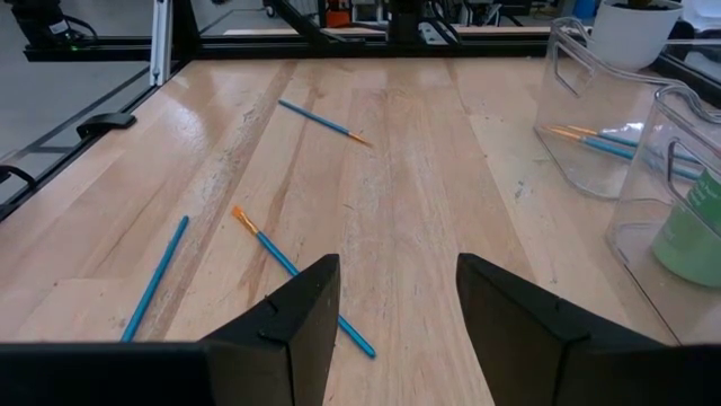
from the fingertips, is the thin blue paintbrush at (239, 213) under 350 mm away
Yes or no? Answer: yes
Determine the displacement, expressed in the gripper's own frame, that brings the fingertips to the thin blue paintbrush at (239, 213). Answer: 114 mm to the left, 57 mm down, 184 mm forward
